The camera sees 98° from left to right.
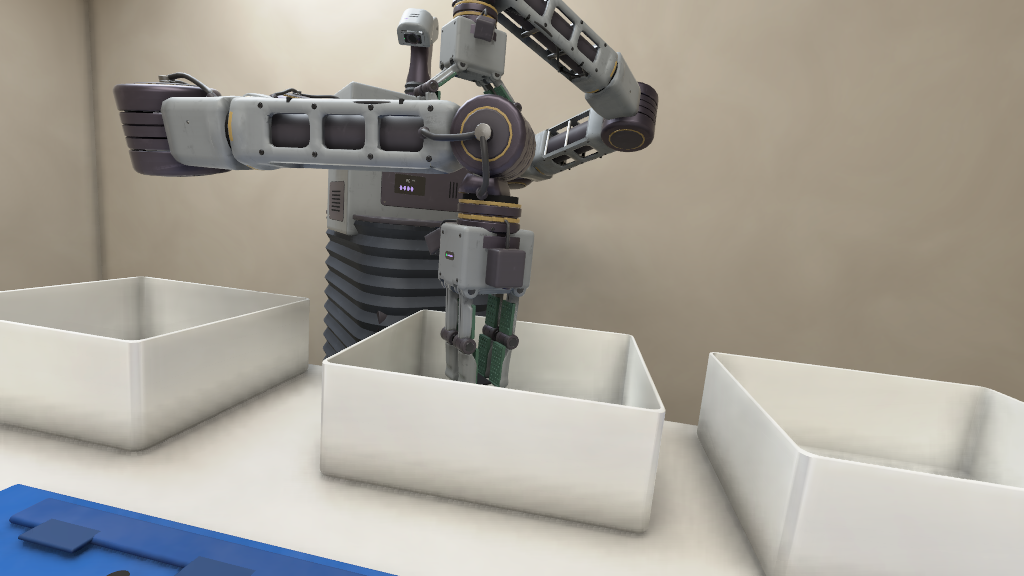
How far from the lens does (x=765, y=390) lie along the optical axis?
54.7 cm

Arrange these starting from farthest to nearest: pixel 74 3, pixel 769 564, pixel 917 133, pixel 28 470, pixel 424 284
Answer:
pixel 74 3, pixel 917 133, pixel 424 284, pixel 28 470, pixel 769 564

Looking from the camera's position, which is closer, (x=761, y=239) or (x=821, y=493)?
(x=821, y=493)

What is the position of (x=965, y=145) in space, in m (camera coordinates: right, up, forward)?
(1.194, 0.375, 1.179)

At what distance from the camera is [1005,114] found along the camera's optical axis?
1.154 meters

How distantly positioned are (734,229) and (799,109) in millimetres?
361

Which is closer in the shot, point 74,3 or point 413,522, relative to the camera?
point 413,522

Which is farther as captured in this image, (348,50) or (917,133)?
(348,50)

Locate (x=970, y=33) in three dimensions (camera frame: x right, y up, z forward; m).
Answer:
(1.173, 0.651, 1.146)

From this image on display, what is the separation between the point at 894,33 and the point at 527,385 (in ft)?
4.529

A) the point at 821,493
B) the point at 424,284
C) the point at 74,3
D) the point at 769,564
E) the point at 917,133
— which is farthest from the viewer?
the point at 74,3

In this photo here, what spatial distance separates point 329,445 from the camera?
407 mm

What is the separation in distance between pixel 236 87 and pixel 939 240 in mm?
2218

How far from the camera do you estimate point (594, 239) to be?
54.79 inches

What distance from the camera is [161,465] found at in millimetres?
410

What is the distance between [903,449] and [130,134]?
3.134 feet

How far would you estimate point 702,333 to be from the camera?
1.368 meters

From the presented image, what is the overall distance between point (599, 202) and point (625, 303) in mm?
323

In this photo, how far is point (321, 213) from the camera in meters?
1.555

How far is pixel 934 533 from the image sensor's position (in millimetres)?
295

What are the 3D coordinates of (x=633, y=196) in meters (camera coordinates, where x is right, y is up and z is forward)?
(0.367, 0.276, 1.353)

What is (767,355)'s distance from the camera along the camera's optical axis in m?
1.341

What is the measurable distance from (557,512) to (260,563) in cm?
22.1
